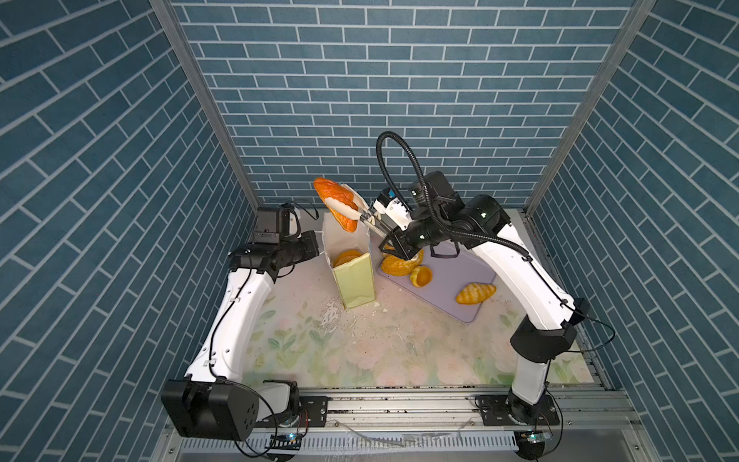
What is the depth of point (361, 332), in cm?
89.7
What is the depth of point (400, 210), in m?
0.58
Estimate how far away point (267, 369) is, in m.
0.83
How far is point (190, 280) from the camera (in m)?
0.83
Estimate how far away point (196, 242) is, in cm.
86.7
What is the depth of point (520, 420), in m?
0.71
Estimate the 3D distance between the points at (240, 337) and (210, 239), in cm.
62.2
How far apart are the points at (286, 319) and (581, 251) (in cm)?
100.7
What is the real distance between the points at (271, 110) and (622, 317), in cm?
123.3
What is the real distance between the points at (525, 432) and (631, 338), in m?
0.38
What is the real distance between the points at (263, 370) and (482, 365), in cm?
64.2
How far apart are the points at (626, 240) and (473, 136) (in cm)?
55.7
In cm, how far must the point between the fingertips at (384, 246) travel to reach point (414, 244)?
11.4
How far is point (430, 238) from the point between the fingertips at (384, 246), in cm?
15.7
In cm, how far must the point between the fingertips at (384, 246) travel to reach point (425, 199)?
20.6
